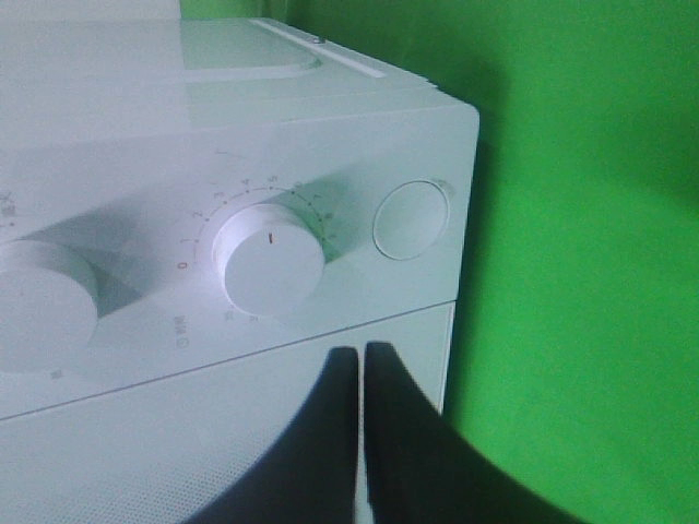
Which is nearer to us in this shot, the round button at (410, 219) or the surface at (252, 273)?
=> The surface at (252, 273)
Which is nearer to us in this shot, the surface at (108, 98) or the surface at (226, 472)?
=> The surface at (108, 98)
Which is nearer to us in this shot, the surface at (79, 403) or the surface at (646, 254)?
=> The surface at (646, 254)
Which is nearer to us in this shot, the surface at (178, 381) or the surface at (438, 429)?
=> The surface at (438, 429)
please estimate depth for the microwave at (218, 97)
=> 20.7 cm
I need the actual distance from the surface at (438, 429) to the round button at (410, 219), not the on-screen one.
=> 13.6 cm
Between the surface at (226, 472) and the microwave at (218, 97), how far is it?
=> 16.0 cm
